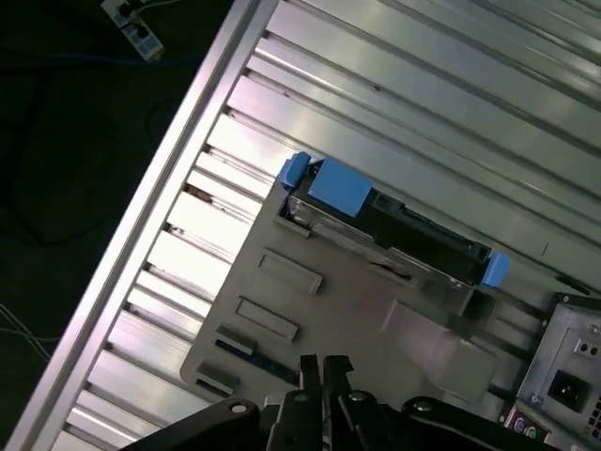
- In terms of distance from the camera, does the spot at x=322, y=273 exceed the spot at x=82, y=72?
- no
- In terms of distance from the camera, does the spot at x=81, y=256 exceed the spot at x=322, y=79?
- yes
- If I'm looking through this camera, how far away is the spot at x=556, y=375? Reply in plain English.
- The z-distance from the camera to the spot at x=556, y=375 is 30.9 cm.
